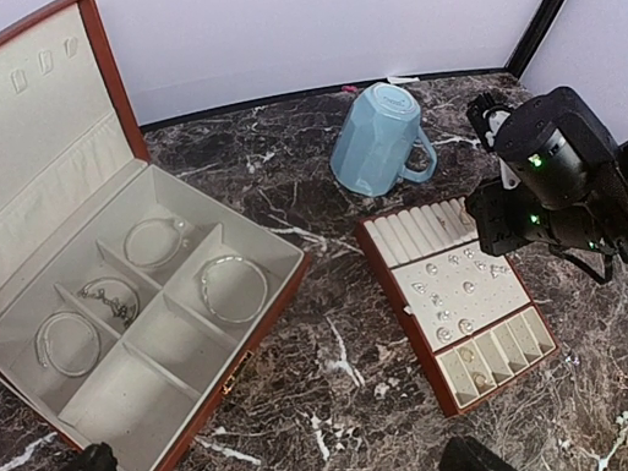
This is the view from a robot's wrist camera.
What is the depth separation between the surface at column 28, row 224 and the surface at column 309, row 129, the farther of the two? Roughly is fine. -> 245 millimeters
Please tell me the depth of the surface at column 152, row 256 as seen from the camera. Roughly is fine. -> 374 millimeters
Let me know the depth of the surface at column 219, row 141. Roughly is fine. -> 480 millimeters
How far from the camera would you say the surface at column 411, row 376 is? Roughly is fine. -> 368 millimeters
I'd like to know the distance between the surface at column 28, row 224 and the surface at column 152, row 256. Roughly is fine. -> 124 millimeters
